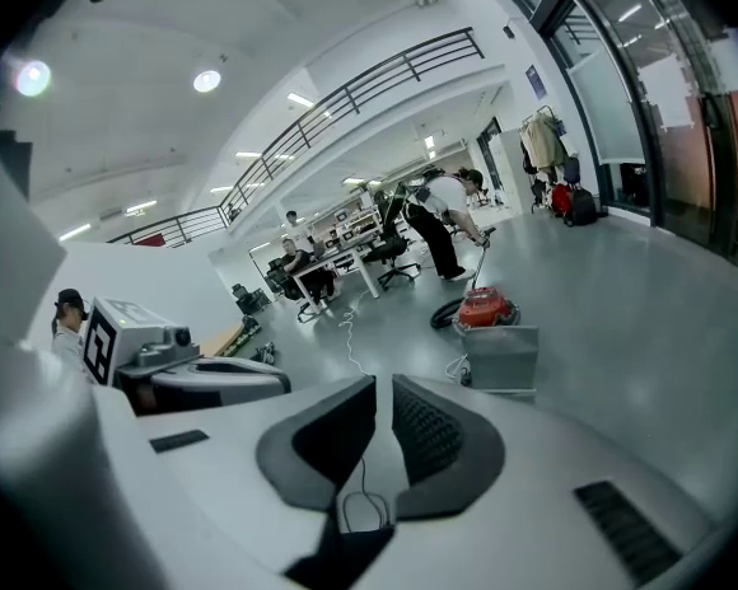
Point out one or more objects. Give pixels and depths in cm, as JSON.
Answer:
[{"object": "vacuum", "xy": [487, 308], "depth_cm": 74.5}]

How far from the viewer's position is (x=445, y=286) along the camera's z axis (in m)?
1.993

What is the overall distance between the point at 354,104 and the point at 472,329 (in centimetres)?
450.7

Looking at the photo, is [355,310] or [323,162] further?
[323,162]

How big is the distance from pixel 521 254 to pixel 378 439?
222.7 centimetres

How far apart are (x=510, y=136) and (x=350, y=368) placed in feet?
15.180

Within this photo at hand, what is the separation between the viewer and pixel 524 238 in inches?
79.86

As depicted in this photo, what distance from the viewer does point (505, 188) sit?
3.446 m

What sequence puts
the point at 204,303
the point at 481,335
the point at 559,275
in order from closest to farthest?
1. the point at 481,335
2. the point at 559,275
3. the point at 204,303

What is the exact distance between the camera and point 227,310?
3713 mm

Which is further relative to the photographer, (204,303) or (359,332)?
(204,303)

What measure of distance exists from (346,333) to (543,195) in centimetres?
361.4

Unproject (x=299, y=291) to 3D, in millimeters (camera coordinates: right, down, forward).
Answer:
(-1212, -49, 3284)

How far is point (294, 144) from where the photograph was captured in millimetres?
3564

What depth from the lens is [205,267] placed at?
11.229 feet

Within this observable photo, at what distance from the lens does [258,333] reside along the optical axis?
378.1cm

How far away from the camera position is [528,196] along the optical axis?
9.141ft

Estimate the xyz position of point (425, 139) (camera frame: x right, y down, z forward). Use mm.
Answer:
(1446, -4104, 4044)
